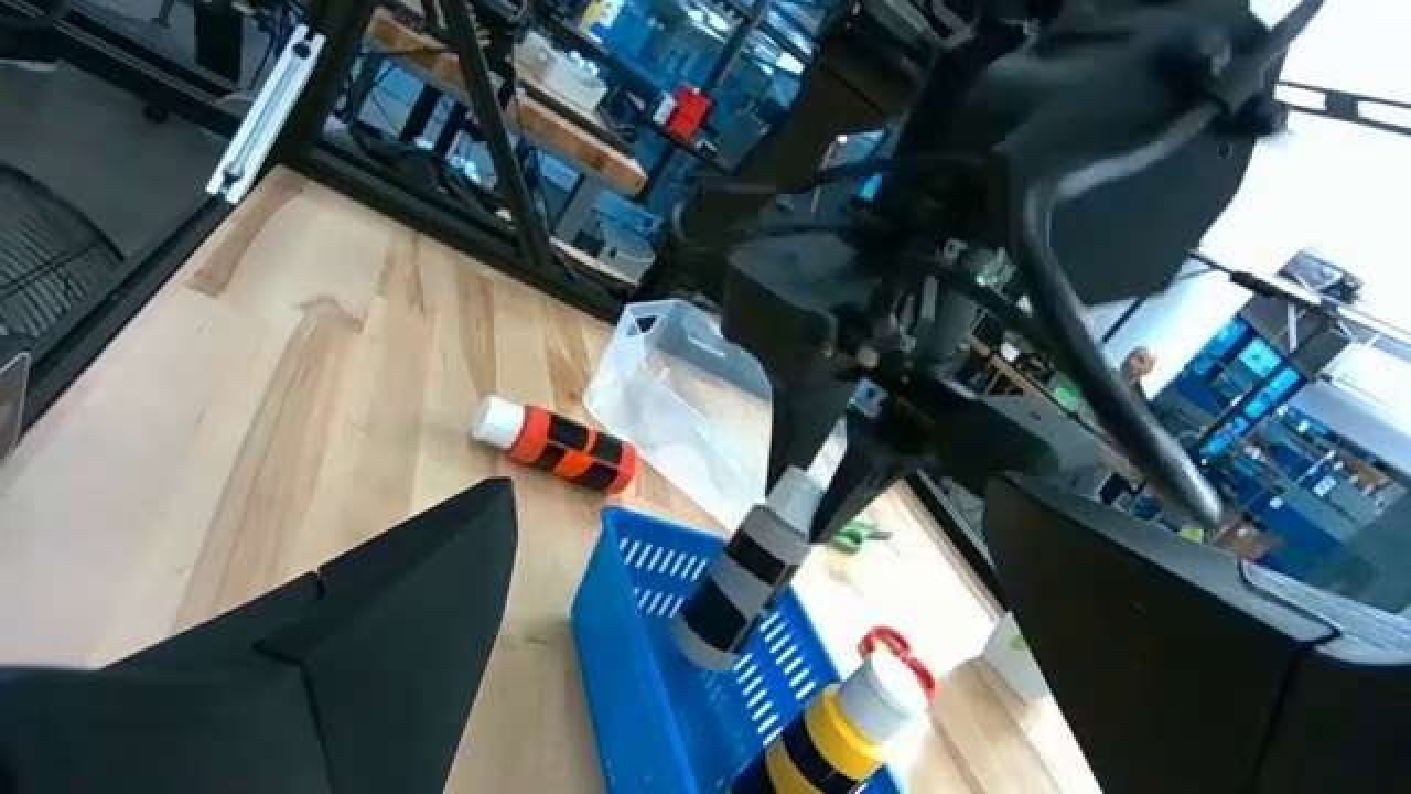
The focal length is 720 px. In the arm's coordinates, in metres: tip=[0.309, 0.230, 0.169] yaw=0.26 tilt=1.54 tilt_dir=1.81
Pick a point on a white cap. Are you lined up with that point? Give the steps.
White cap: at (878, 693)
Going straight down, the gripper lands: below the image
Error right in the image ~ 0.120 m
Error up in the image ~ 0.107 m
Image right, in the arm's axes = (cos(yaw), sin(yaw)) = (cos(0.26), sin(0.26)) = (0.966, 0.257)
Image up, in the arm's axes = (-sin(yaw), cos(yaw)) = (-0.257, 0.966)
Move = error right * image right + error up * image up = 0.120 * (0.966, 0.257) + 0.107 * (-0.257, 0.966) = (0.088, 0.134) m
Target = tip + move = (0.309, 0.230) + (0.088, 0.134) = (0.397, 0.364) m
Distance to move = sqrt(0.088**2 + 0.134**2) = 0.160 m
Lined up (within 0.02 m)? 0.160 >= 0.02, so no
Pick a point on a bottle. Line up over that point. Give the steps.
Bottle: at (545, 440)
Going straight down, the gripper lands: below the image
Error right in the image ~ -0.024 m
Error up in the image ~ 0.278 m
Image right, in the arm's axes = (cos(yaw), sin(yaw)) = (cos(0.26), sin(0.26)) = (0.966, 0.257)
Image up, in the arm's axes = (-sin(yaw), cos(yaw)) = (-0.257, 0.966)
Move = error right * image right + error up * image up = -0.024 * (0.966, 0.257) + 0.278 * (-0.257, 0.966) = (-0.095, 0.262) m
Target = tip + move = (0.309, 0.230) + (-0.095, 0.262) = (0.214, 0.492) m
Distance to move = sqrt((-0.095)**2 + 0.262**2) = 0.279 m
Already lined up (within 0.02 m)? 0.279 >= 0.02, so no
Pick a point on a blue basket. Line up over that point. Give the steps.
Blue basket: at (713, 706)
Going straight down, the gripper lands: below the image
Error right in the image ~ 0.105 m
Error up in the image ~ 0.170 m
Image right, in the arm's axes = (cos(yaw), sin(yaw)) = (cos(0.26), sin(0.26)) = (0.966, 0.257)
Image up, in the arm's axes = (-sin(yaw), cos(yaw)) = (-0.257, 0.966)
Move = error right * image right + error up * image up = 0.105 * (0.966, 0.257) + 0.170 * (-0.257, 0.966) = (0.058, 0.191) m
Target = tip + move = (0.309, 0.230) + (0.058, 0.191) = (0.367, 0.421) m
Distance to move = sqrt(0.058**2 + 0.191**2) = 0.200 m
Already lined up (within 0.02 m)? 0.200 >= 0.02, so no
